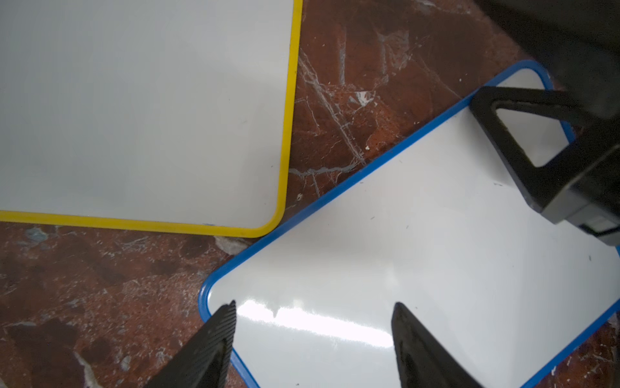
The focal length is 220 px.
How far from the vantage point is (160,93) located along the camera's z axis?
0.433 ft

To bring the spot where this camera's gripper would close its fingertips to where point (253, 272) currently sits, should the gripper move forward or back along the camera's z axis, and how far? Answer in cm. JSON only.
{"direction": "forward", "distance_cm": 4.8}

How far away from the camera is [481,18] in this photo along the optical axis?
16.3cm

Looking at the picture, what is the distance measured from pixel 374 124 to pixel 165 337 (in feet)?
0.630

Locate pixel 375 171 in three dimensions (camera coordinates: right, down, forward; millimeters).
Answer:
(48, -14, 154)

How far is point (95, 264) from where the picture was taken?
5.20 inches

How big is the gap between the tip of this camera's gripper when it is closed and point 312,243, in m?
0.057

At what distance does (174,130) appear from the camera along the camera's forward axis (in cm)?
13.4

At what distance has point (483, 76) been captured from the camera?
16.5 centimetres

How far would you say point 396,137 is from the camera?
0.157 m

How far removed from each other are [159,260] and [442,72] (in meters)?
0.229

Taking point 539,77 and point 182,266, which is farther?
point 539,77

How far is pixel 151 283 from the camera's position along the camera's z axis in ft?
0.448

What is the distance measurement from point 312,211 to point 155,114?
112mm

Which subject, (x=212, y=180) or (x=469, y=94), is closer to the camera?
(x=212, y=180)

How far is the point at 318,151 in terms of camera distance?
0.490 ft

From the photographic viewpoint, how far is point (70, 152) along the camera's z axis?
126mm

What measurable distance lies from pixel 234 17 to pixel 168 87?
58 mm

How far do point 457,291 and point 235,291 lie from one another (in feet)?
0.536

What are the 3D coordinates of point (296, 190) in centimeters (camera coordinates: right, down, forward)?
(-0.8, -0.1, 14.8)

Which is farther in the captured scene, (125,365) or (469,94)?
(469,94)

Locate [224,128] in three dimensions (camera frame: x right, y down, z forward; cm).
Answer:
(-5.3, -3.8, 13.8)

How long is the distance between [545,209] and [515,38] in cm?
10.6

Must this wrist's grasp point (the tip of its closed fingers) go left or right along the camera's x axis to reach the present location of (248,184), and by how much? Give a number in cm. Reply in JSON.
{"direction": "left", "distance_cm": 3.9}

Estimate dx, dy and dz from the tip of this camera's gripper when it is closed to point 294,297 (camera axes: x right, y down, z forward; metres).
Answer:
(-0.010, 0.016, 0.052)
